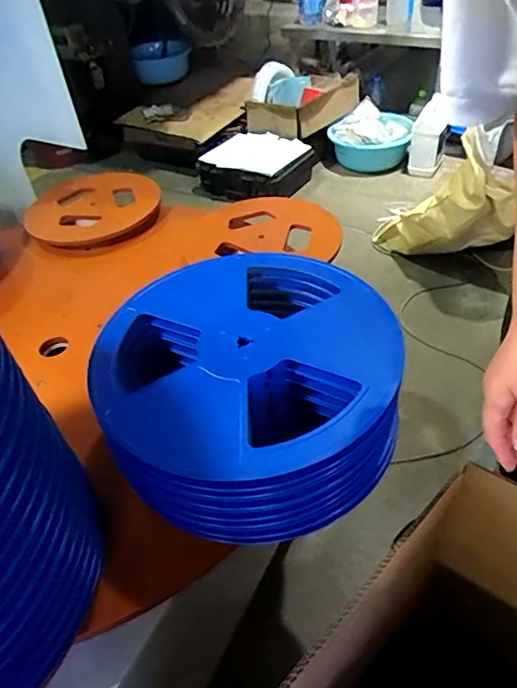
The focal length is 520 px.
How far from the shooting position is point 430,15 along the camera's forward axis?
7.996ft

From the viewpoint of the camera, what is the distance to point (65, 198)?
1128 millimetres

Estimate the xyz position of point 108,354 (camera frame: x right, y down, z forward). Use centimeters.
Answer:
(-16.3, 1.1, 56.4)

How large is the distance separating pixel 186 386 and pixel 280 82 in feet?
7.189

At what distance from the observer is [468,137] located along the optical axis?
134.6cm

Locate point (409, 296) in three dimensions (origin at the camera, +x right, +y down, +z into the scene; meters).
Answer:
(0.462, -0.146, 1.595)

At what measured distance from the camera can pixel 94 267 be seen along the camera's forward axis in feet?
3.294

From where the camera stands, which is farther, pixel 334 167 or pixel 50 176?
pixel 50 176

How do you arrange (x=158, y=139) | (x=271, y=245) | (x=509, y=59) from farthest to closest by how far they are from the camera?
(x=158, y=139), (x=271, y=245), (x=509, y=59)

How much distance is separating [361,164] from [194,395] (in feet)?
6.358

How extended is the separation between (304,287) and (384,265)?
1.211 metres

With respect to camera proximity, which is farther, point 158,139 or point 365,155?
point 158,139

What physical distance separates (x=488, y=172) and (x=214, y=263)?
942mm

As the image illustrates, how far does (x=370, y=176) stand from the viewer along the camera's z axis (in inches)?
85.28

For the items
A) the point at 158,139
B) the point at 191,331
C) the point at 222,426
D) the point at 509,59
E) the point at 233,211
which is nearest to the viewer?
the point at 509,59

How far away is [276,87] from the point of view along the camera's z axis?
7.496 ft

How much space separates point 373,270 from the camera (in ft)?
5.826

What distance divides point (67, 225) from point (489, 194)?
3.305 ft

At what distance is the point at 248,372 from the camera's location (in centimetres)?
51.9

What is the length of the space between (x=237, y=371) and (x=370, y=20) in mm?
2325

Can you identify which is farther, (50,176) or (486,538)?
(50,176)

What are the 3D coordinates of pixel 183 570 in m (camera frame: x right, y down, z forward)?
(-0.077, 0.233, 0.536)

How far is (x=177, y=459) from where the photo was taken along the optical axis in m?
0.462
